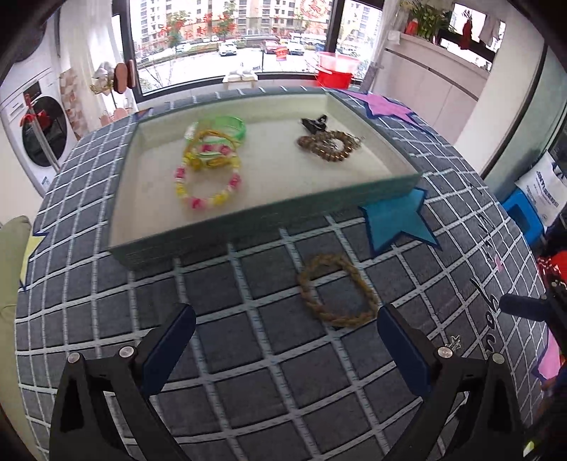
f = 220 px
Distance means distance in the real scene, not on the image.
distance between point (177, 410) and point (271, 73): 212 cm
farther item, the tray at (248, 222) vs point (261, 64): Point (261, 64)
